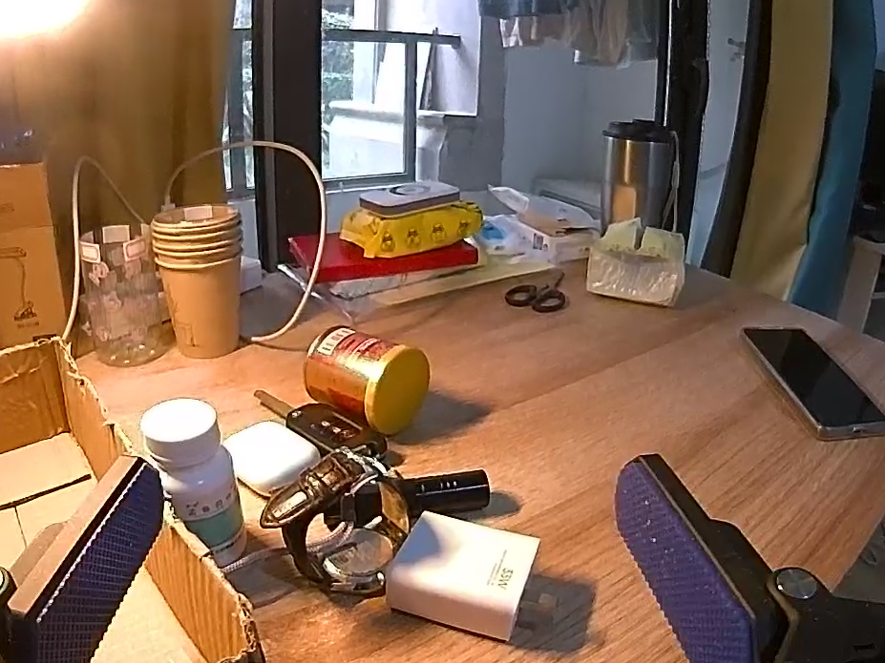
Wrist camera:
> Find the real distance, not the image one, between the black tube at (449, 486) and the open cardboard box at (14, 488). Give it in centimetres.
Somewhere around 25.0 centimetres.
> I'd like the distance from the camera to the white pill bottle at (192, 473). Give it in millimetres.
It's 234 millimetres away.
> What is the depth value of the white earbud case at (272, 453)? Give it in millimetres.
Maybe 314 millimetres.
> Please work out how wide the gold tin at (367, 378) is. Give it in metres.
Looks like 0.053 metres.
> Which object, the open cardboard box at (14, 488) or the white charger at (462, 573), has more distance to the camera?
The open cardboard box lies farther out.
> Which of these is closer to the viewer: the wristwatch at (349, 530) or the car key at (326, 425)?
Pretty sure it's the wristwatch.
